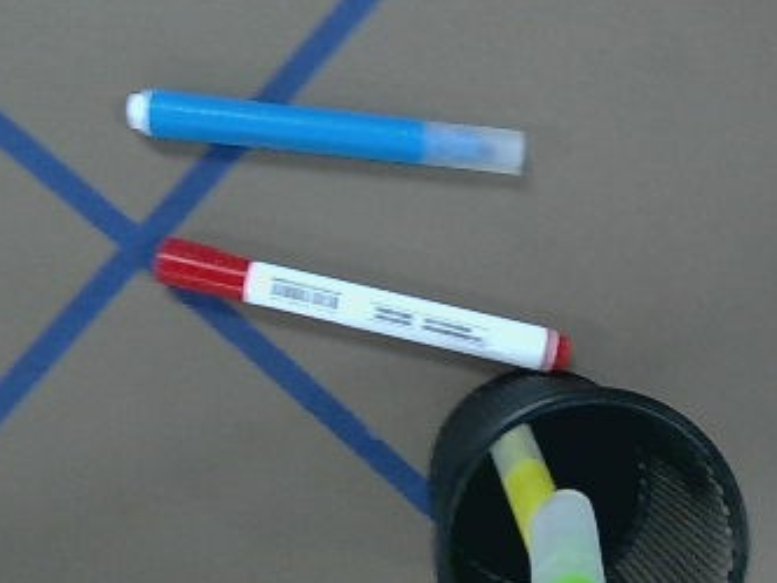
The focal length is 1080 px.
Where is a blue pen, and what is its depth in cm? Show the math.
Pixel: (169, 115)
Opposite edges: (128, 110), (524, 154)
Span in the image = √((524 − 128)² + (154 − 110)²) = 398 px
Physical span ≈ 13.3 cm
Depth = focal length × physical span ÷ span in the image = 1080 × 13.3 ÷ 398 = 36.1 cm
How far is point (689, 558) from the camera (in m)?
0.34
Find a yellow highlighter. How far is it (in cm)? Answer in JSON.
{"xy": [518, 457], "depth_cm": 34.0}
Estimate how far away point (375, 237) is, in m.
0.38
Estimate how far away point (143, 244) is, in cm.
37.2
